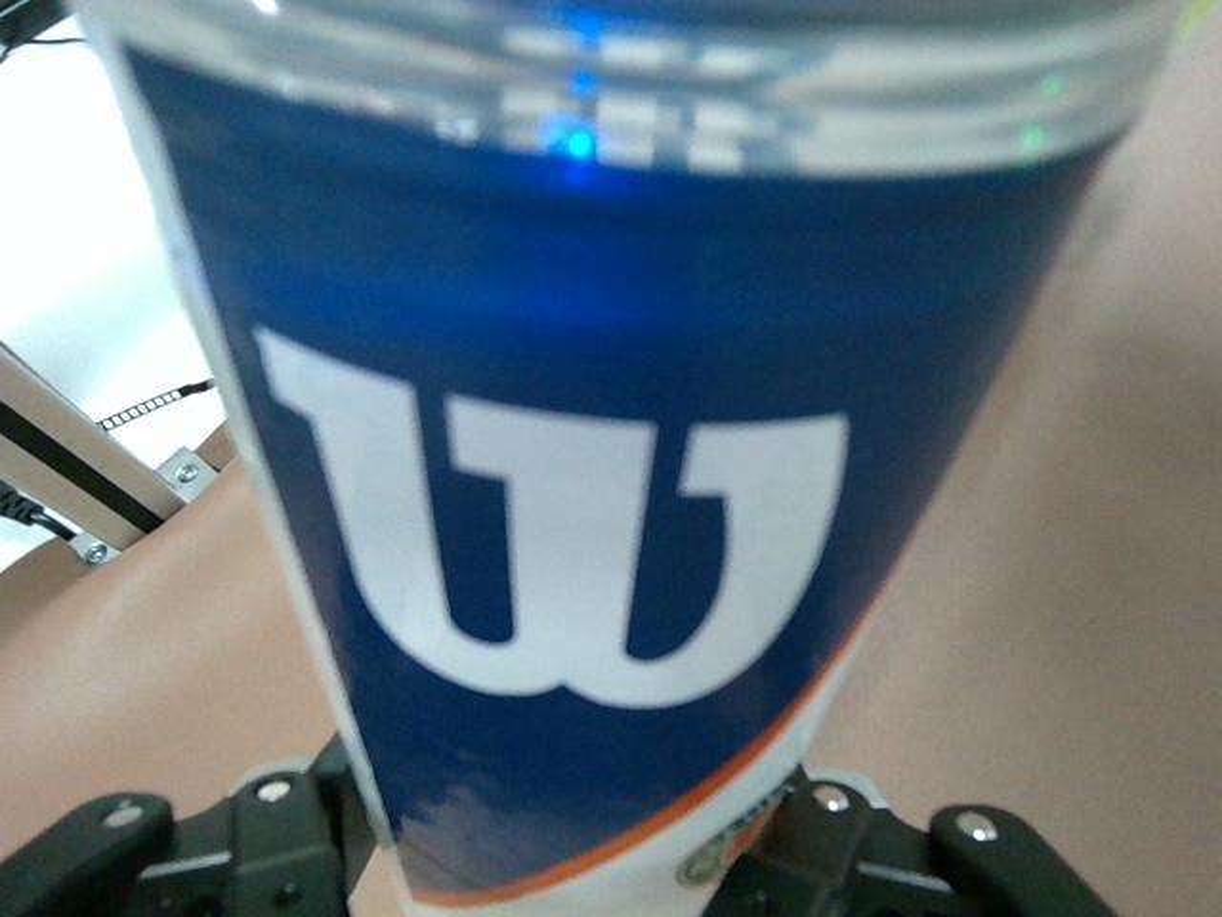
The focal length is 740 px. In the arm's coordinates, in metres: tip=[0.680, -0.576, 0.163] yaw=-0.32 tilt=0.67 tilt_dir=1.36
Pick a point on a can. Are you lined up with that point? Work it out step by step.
Can: pixel (573, 478)
Where the gripper would land if it went straight down: (570, 746)
Gap right in the image ~ 0.019 m
Gap up in the image ~ -0.010 m (measured in the arm's xy plane; from this camera angle, the point appears above the landing spot)
Image right, in the arm's axes = (cos(yaw), sin(yaw)) = (cos(-0.32), sin(-0.32)) = (0.949, -0.315)
Image up, in the arm's axes = (-sin(yaw), cos(yaw)) = (0.315, 0.949)
Move = gap right * image right + gap up * image up = 0.019 * (0.949, -0.315) + (-0.010) * (0.315, 0.949) = (0.015, -0.015) m
New position = tip + move = (0.680, -0.576) + (0.015, -0.015) = (0.695, -0.591) m
Distance to move = sqrt(0.015**2 + (-0.015)**2) = 0.021 m
Lined up (within 0.02 m)? 0.021 >= 0.02, so no
